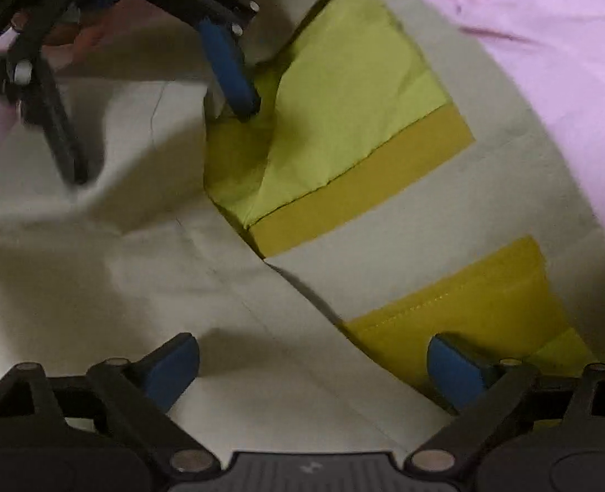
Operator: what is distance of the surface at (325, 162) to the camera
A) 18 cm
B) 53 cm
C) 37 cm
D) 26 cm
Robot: A
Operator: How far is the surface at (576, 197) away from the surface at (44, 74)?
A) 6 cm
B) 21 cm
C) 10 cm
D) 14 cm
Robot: B
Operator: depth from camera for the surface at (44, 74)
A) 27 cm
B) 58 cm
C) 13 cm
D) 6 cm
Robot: C
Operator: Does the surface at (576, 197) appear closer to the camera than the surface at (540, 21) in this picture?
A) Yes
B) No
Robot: A
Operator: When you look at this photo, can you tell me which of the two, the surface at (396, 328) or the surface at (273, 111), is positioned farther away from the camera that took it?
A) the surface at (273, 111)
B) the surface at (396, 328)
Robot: A
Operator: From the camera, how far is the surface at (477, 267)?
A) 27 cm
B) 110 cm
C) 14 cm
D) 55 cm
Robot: C
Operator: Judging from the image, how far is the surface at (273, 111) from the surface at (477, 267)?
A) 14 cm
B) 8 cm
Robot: A
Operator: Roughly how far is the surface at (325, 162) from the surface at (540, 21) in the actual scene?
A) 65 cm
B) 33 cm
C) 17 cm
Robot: C
